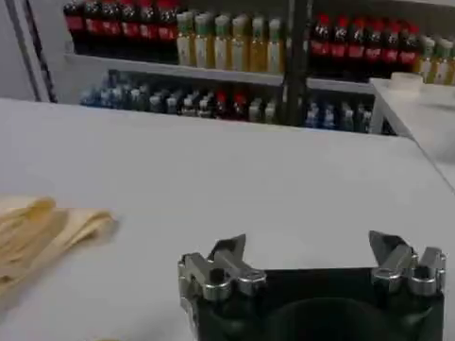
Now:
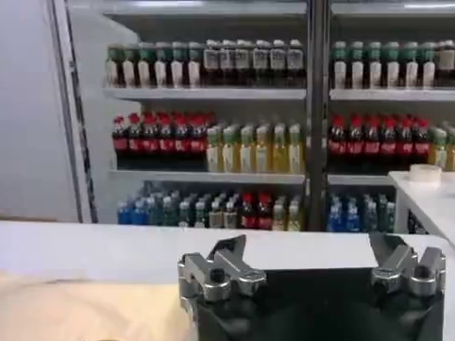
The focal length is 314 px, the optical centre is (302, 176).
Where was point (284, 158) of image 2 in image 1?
[262, 55]
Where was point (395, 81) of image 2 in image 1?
out of view
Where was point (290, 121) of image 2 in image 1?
[270, 14]
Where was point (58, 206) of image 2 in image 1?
[13, 94]
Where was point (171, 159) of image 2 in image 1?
[137, 46]
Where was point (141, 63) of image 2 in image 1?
out of view
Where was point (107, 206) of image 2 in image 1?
[68, 94]
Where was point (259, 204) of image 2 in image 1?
[234, 104]
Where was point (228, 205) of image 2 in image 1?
[202, 103]
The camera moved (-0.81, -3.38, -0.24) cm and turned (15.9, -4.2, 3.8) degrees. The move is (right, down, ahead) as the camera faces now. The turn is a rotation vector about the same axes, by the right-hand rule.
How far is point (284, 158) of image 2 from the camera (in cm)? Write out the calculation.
Same point in image 1: (262, 55)
Lens distortion: small
Corrected for the turn = (262, 55) rotated by (-15.9, 4.2, -3.8) degrees = (282, 150)
Parallax in y = 150 − 158 = -8 px, too small to triangulate
Depth by eye ≈ 136.6 cm
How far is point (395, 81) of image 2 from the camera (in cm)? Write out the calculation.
Same point in image 1: out of view, so can't triangulate
Depth by eye ≈ 130.8 cm
